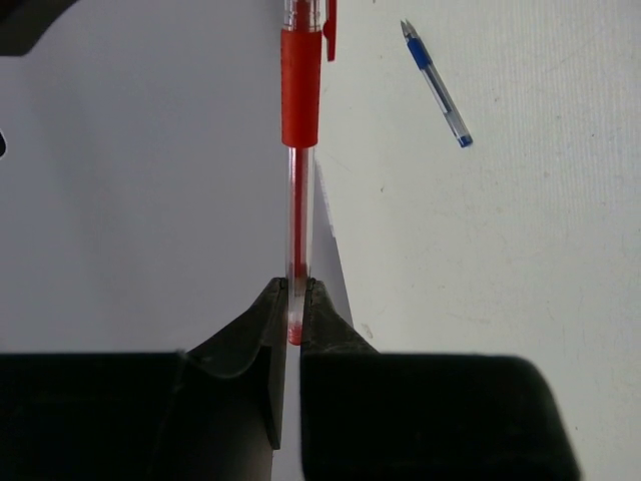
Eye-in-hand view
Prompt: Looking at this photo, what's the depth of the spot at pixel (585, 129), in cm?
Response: About 25.1 centimetres

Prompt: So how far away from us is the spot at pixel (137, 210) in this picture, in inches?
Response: About 22.5 inches

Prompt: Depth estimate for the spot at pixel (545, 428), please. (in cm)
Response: About 3.0 centimetres

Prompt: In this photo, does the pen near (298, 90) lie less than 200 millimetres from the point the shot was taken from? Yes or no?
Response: Yes

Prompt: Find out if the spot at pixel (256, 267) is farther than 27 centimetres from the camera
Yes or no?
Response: Yes

